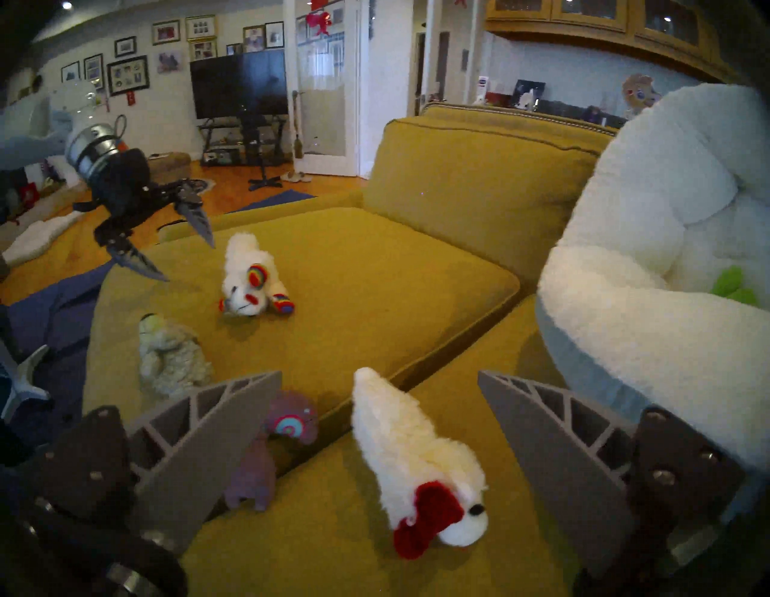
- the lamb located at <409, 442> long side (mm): 130
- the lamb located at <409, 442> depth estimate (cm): 21
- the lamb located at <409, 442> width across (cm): 7
